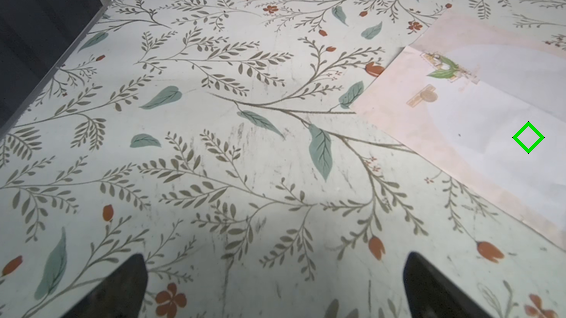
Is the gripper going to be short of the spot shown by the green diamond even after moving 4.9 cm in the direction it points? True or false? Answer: true
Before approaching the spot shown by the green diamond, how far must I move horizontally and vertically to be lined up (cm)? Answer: Aiming the tool tip at the spot shown by the green diamond without moving forward requires 17.0 cm to the right and 0.2 cm up.
